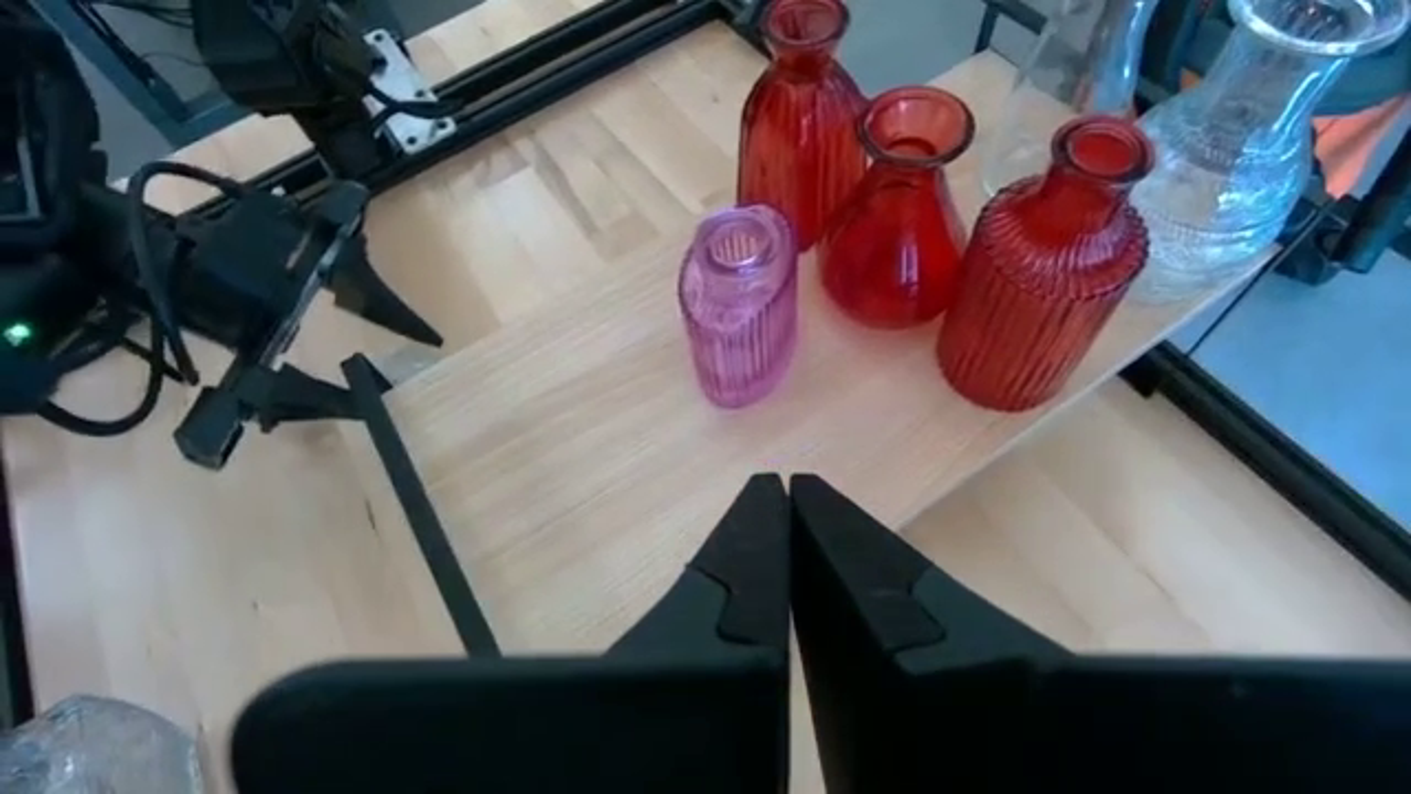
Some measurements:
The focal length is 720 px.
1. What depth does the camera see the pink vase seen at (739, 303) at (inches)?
About 11.1 inches
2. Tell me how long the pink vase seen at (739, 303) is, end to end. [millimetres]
About 89 millimetres
